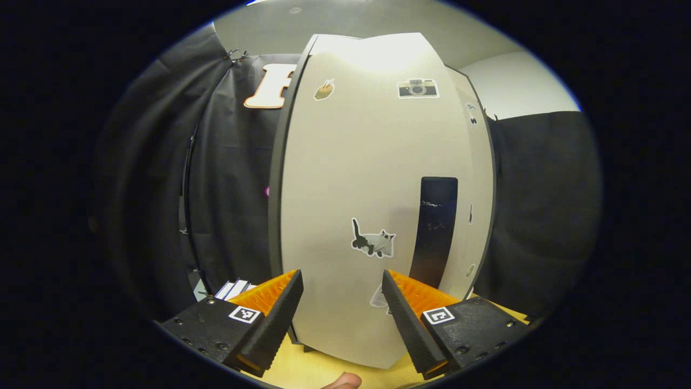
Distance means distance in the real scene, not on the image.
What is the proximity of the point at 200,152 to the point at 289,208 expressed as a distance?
0.54 m

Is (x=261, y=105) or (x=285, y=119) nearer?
(x=285, y=119)

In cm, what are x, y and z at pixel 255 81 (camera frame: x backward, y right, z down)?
(-49.7, -37.4, -55.6)

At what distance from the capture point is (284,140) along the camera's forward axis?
0.25 meters

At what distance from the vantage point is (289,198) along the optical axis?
0.809ft

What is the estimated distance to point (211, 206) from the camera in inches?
19.71

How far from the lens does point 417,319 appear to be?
2.47 inches

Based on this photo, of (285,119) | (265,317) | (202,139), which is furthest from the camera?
(202,139)

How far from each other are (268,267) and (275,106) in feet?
2.32

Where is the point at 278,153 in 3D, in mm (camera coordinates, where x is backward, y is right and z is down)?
(-246, -100, -77)

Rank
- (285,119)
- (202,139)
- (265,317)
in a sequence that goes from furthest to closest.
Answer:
(202,139), (285,119), (265,317)

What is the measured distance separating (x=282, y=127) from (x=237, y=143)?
16.79 inches

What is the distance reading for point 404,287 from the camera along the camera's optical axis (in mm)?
110

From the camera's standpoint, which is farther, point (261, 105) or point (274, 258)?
point (261, 105)

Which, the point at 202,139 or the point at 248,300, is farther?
the point at 202,139

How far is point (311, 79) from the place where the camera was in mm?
242

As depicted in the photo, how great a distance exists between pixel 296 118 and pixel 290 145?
0.177ft

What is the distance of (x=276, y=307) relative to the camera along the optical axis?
0.08 metres

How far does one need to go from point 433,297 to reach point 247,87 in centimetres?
86.4

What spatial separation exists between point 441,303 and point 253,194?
2.066 feet

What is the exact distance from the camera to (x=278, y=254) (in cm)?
25.1

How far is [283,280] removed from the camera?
0.12 meters

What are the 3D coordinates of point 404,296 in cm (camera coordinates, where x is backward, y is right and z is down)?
(-9.6, 4.2, 7.8)
